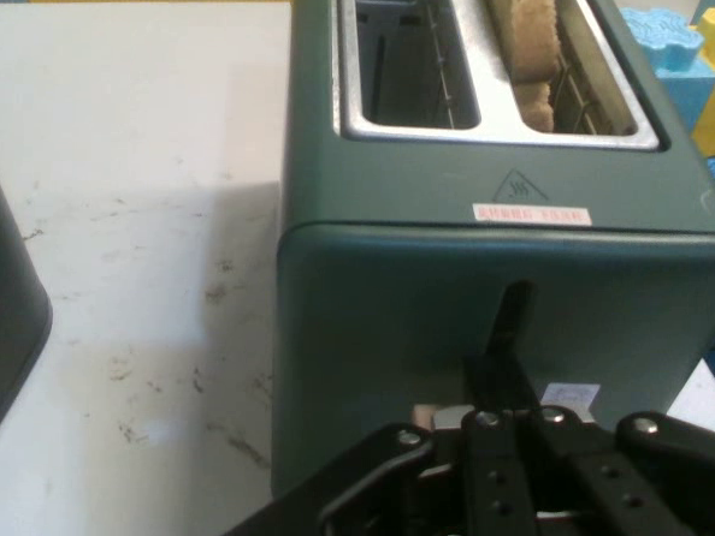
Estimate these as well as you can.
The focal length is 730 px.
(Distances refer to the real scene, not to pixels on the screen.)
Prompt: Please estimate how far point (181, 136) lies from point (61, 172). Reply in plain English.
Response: About 7.3 cm apart.

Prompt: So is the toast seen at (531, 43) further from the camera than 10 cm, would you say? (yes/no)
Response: yes

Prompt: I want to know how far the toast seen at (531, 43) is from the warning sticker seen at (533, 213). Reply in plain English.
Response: The distance is about 6.5 cm.

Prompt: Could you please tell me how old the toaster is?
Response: I can't tell the toaster's age from this photo.

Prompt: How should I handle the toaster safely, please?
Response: Avoid touching its top; it may be hot.

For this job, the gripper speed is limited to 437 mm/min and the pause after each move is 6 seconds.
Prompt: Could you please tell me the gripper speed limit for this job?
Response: The gripper speed limit is 437 mm/min.

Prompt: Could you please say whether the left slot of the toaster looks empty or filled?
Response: The left slot looks empty.

